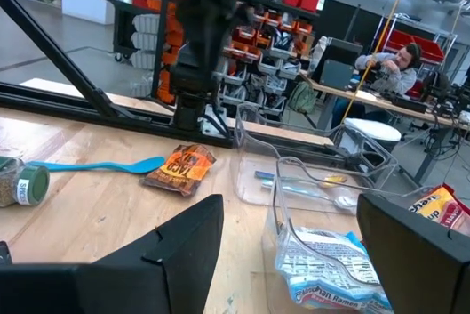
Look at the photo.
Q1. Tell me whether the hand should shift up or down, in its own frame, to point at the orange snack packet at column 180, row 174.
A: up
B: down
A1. B

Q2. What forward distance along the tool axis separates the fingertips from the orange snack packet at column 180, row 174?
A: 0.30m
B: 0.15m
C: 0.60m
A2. A

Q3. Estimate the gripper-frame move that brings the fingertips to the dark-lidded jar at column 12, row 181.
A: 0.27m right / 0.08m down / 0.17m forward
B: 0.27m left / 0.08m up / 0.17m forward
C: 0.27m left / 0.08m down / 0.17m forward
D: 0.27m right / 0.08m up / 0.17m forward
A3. C

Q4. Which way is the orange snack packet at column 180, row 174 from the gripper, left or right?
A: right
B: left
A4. B

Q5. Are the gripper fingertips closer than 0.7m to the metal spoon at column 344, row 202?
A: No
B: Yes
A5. B

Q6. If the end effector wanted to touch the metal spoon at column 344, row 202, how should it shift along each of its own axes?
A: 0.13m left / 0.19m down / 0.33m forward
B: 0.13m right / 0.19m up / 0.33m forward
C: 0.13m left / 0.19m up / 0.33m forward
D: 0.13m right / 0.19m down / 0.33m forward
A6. D

